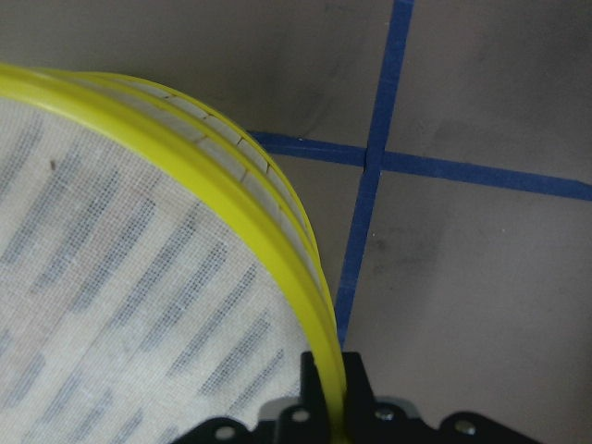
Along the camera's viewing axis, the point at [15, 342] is 15.8 cm out.
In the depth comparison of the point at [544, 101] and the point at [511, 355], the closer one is the point at [544, 101].
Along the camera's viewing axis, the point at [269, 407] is 15.5 cm out.
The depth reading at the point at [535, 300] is 25.5 cm.
